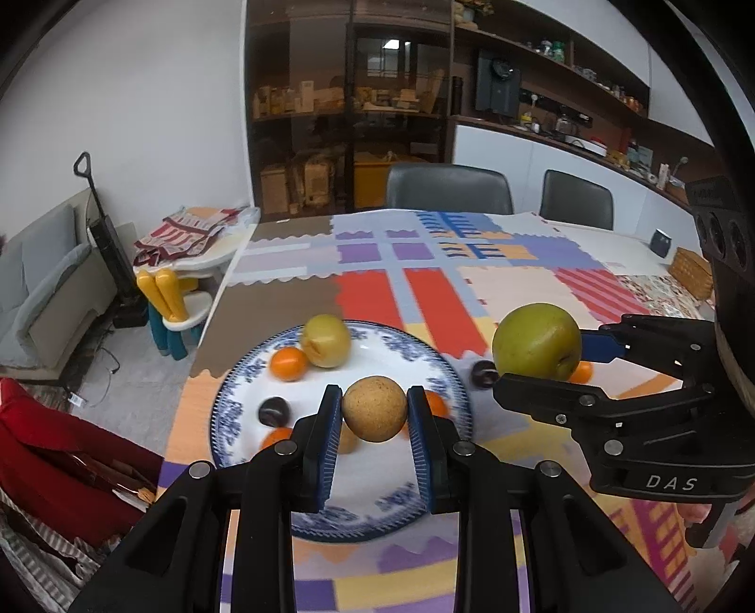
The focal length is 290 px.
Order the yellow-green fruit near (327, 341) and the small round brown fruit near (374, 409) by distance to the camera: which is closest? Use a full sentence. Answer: Comparing the yellow-green fruit near (327, 341) and the small round brown fruit near (374, 409), the smaller distance from the camera belongs to the small round brown fruit.
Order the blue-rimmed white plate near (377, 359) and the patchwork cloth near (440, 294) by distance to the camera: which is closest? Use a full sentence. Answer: Comparing the blue-rimmed white plate near (377, 359) and the patchwork cloth near (440, 294), the smaller distance from the camera belongs to the blue-rimmed white plate.
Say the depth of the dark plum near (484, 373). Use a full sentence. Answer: Seen from the camera, the dark plum near (484, 373) lies at a depth of 24.7 cm.
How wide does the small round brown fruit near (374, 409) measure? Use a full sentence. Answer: The small round brown fruit near (374, 409) is roughly 2.6 cm across.
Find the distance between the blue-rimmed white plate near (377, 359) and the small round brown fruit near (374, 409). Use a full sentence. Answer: distance from the blue-rimmed white plate near (377, 359) to the small round brown fruit near (374, 409) is roughly 17.4 cm
